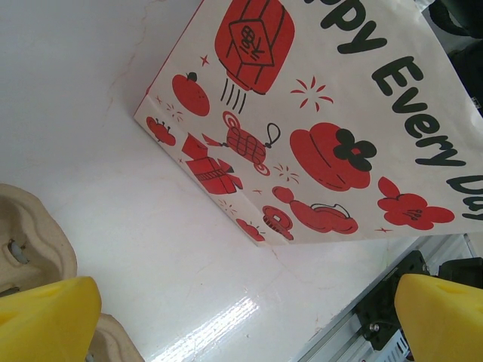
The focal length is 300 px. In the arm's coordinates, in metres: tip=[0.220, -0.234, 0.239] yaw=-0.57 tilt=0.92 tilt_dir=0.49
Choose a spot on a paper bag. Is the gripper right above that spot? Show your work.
Paper bag: at (322, 117)
Where the gripper would land: (117, 283)
Offset right in the picture ≈ 0.061 m
Offset up in the picture ≈ 0.088 m
Picture right, in the arm's axes = (cos(yaw), sin(yaw)) = (cos(-0.57), sin(-0.57)) = (0.842, -0.540)
Picture up, in the arm's axes = (-sin(yaw), cos(yaw)) = (0.540, 0.842)
Move = offset right × picture right + offset up × picture up = 0.061 × (0.842, -0.540) + 0.088 × (0.540, 0.842) = (0.099, 0.041) m
New position = tip + move = (0.220, -0.234) + (0.099, 0.041) = (0.319, -0.193) m
Length of the move = √(0.099² + 0.041²) = 0.107 m
Lined up (within 0.02 m)? 0.107 ≥ 0.02, so no
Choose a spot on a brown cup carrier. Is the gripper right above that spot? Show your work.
Brown cup carrier: at (38, 256)
Where the gripper would land: (117, 283)
Offset right in the picture ≈ -0.064 m
Offset up in the picture ≈ 0.021 m
Picture right, in the arm's axes = (cos(yaw), sin(yaw)) = (cos(-0.57), sin(-0.57)) = (0.842, -0.540)
Picture up, in the arm's axes = (-sin(yaw), cos(yaw)) = (0.540, 0.842)
Move = offset right × picture right + offset up × picture up = -0.064 × (0.842, -0.540) + 0.021 × (0.540, 0.842) = (-0.043, 0.052) m
New position = tip + move = (0.220, -0.234) + (-0.043, 0.052) = (0.177, -0.182) m
Length of the move = √((-0.043)² + 0.052²) = 0.067 m
Lined up (within 0.02 m)? 0.067 ≥ 0.02, so no
